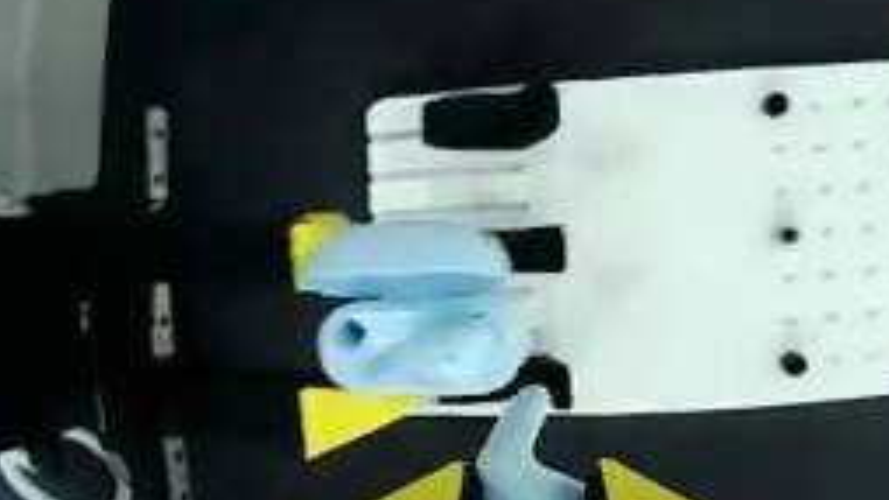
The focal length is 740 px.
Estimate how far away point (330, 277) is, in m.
0.168
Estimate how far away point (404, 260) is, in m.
0.165
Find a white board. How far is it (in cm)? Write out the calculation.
Pixel: (768, 225)
Edges: (665, 79), (687, 410)
Size in pixels = √((687 - 665)² + (410 - 79)²) = 332 px
Real size ≈ 15.6 cm
Depth = focal length × real size / size in pixels = 740 × 15.6 / 332 = 34.8 cm
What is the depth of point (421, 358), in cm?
16.7
